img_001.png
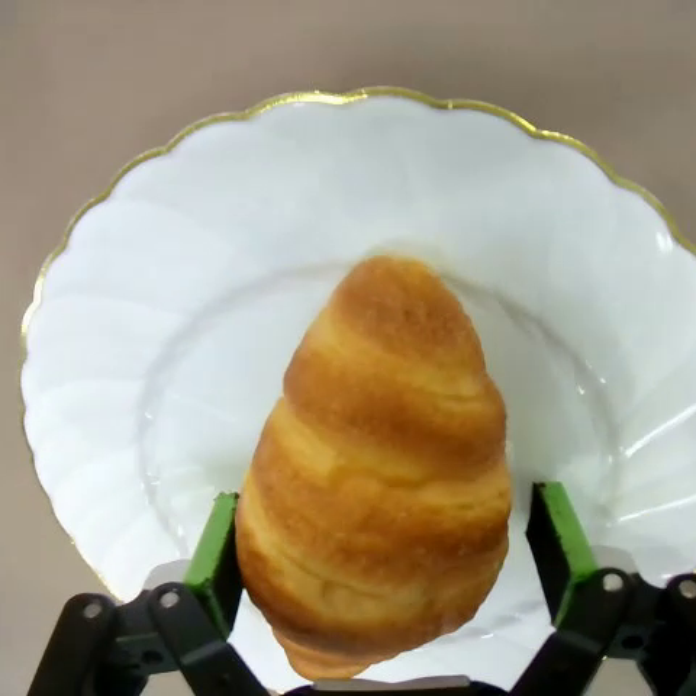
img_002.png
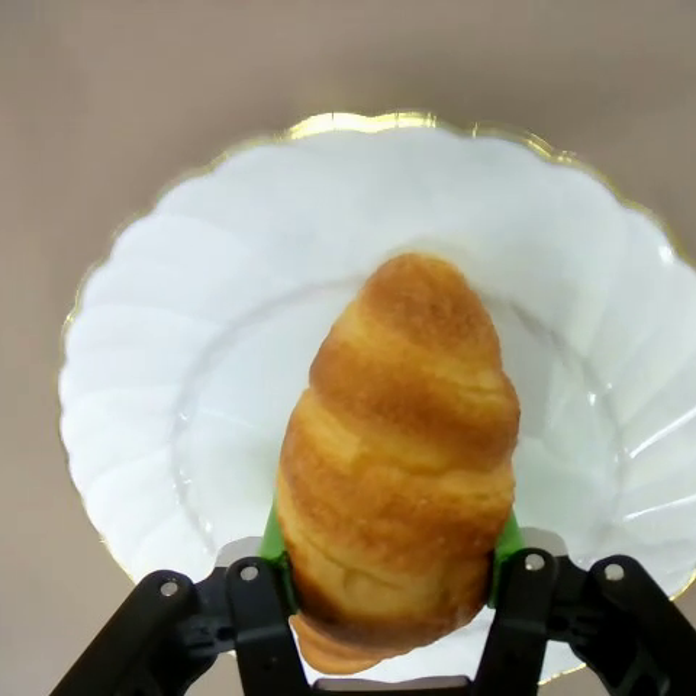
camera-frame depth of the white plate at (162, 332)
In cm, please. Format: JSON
{"estimate_cm": 13.8}
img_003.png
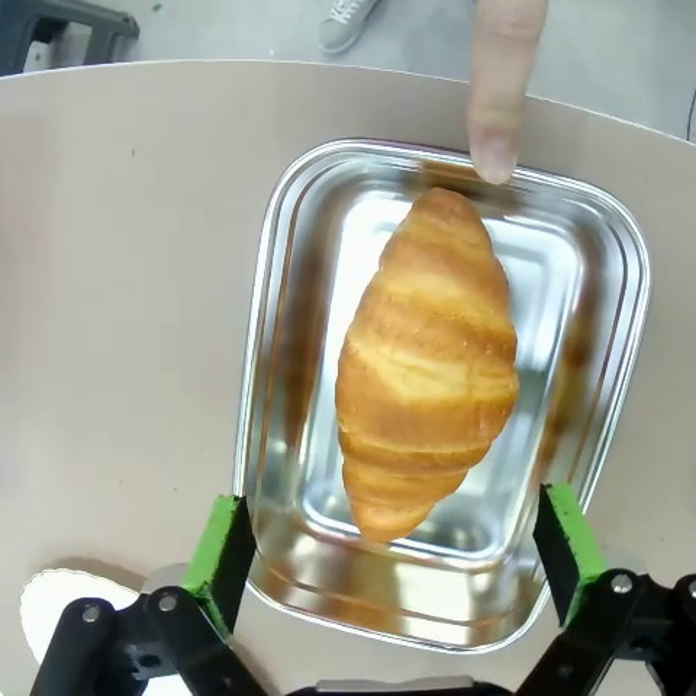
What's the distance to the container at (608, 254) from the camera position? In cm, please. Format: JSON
{"estimate_cm": 17.2}
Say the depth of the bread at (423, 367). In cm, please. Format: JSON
{"estimate_cm": 17.8}
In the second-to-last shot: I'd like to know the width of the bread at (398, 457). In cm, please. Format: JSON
{"estimate_cm": 5.7}
